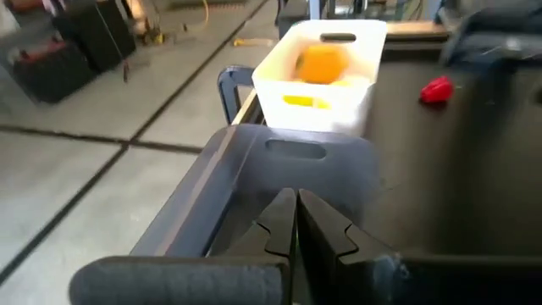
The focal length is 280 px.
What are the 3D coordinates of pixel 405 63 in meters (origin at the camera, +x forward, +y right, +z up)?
(0.451, 0.219, 0.151)

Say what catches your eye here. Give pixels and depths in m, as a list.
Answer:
- white bin [318, 101]: 0.305 m
- grey bin [279, 165]: 0.269 m

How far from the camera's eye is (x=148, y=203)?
1.421 m

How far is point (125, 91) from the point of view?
2.451 m

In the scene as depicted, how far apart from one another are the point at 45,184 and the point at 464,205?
2102 mm

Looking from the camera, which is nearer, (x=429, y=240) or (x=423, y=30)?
(x=429, y=240)

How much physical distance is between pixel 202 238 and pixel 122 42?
11.027 feet

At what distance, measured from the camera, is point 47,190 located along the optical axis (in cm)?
161.0

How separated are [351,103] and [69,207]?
5.668 feet

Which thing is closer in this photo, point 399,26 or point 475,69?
point 475,69

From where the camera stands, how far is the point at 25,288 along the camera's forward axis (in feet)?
3.821

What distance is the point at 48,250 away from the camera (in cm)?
129.5

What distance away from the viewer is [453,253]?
0.219m

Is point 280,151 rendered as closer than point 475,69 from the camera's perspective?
Yes

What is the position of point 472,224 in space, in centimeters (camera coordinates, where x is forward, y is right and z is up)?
(23.5, 17.3, -6.0)

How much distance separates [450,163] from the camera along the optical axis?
0.943 ft

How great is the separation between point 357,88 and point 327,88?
3.1cm

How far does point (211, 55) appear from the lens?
277.8 centimetres
